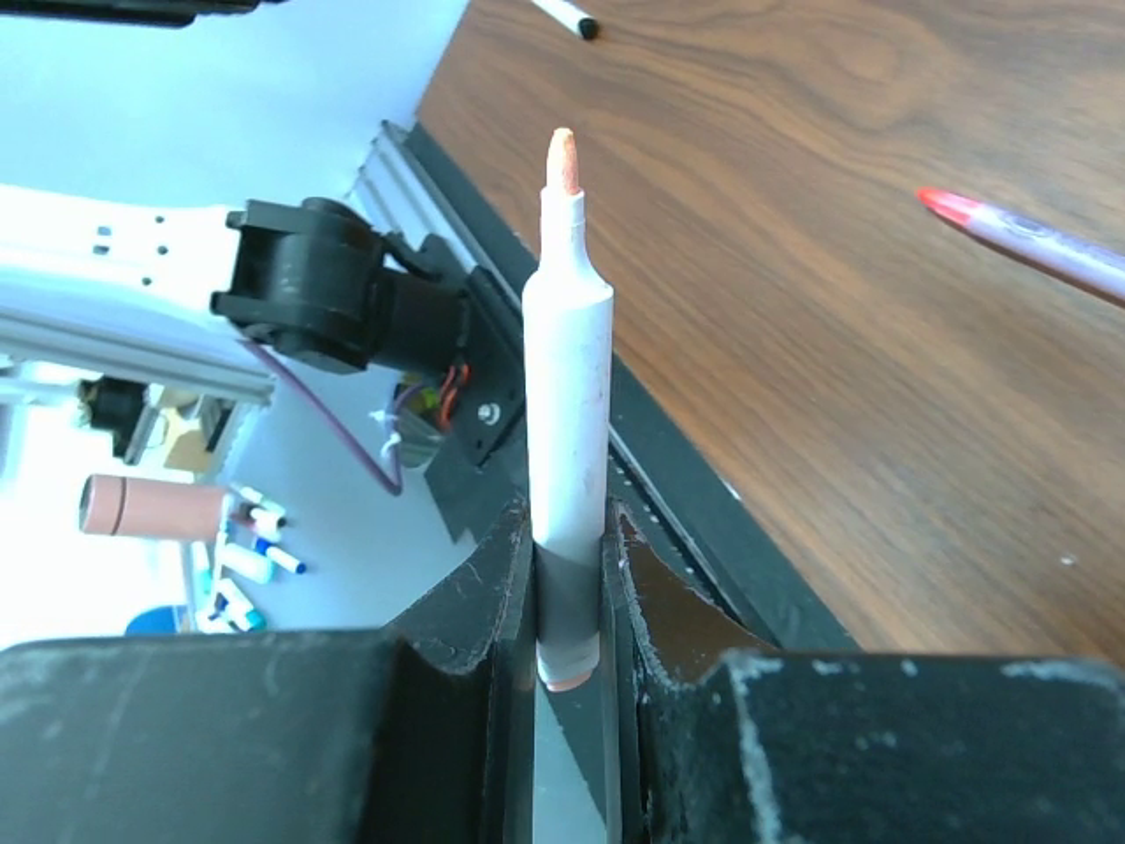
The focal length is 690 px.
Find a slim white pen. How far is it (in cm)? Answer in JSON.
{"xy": [568, 299], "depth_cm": 9.3}
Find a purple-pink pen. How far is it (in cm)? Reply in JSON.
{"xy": [1080, 262], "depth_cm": 21.4}
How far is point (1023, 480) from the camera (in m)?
0.221
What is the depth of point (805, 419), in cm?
28.2
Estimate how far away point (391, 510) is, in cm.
50.6
